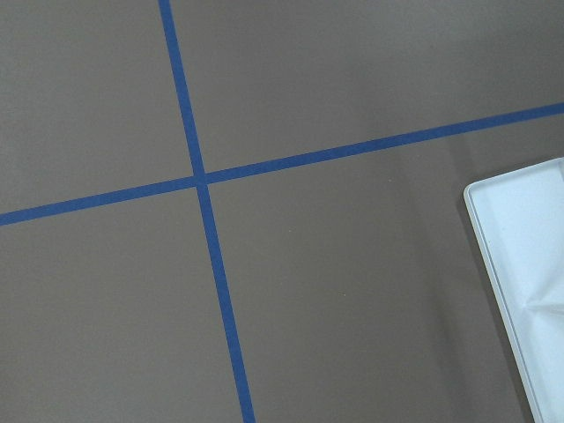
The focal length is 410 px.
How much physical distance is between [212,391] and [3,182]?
0.252 m

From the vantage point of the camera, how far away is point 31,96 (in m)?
0.357

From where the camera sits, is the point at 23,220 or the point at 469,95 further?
the point at 469,95

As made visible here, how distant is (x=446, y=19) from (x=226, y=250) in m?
0.297

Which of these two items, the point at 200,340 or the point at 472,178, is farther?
the point at 472,178

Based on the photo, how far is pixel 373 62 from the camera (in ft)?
1.239

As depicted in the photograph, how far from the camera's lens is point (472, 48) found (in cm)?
38.5

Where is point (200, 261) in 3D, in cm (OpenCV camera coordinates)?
(-7.1, 4.1, 35.3)

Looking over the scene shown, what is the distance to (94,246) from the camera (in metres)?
0.349

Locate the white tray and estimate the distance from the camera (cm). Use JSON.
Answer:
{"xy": [529, 265], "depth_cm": 36.8}

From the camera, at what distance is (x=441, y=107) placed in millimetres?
378

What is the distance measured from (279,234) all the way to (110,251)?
14.5 centimetres

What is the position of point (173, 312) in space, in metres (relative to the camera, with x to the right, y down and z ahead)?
(-0.093, 0.084, 0.348)

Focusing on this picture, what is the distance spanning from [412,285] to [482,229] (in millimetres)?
81

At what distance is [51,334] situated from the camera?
341 millimetres

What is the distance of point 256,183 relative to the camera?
14.24 inches

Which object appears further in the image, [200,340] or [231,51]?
[231,51]

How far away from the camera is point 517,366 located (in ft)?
1.184
